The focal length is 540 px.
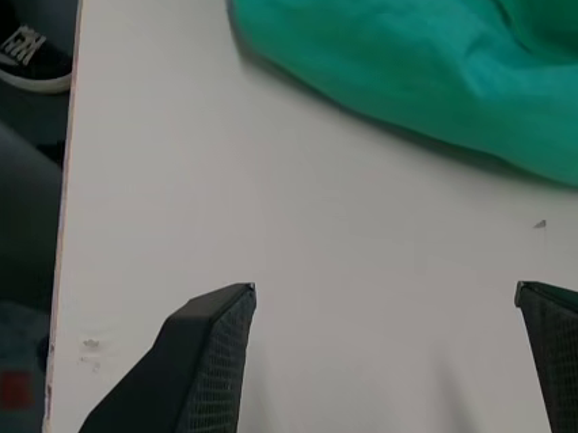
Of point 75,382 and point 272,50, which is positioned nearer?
point 75,382

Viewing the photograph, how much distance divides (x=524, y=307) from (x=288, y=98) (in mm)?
139

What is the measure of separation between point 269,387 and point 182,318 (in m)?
0.08

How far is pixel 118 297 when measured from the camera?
0.17 metres

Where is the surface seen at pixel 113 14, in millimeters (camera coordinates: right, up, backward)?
(-71, 82, -227)

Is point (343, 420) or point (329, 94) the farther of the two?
point (329, 94)

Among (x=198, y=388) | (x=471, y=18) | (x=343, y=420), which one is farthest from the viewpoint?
(x=471, y=18)

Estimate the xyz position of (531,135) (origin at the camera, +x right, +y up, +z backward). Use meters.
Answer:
(0.088, 0.030, -0.189)

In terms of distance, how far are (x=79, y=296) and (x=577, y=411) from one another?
5.48 inches

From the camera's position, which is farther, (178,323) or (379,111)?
(379,111)

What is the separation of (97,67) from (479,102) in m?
0.14

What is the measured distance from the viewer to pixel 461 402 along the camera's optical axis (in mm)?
154

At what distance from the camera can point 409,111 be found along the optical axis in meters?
0.20

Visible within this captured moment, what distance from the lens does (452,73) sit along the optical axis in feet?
0.61

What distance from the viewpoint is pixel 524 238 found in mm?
189

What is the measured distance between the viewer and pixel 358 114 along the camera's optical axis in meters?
0.21

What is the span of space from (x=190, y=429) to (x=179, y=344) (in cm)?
1.3

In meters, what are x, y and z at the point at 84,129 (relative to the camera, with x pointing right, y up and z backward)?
(-0.073, 0.031, -0.199)

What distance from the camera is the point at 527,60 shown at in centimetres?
22.0

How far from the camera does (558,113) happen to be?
0.19 metres

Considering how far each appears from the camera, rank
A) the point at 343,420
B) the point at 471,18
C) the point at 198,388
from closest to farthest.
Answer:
the point at 198,388 < the point at 343,420 < the point at 471,18

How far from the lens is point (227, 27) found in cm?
23.0

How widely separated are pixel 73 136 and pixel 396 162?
118 millimetres
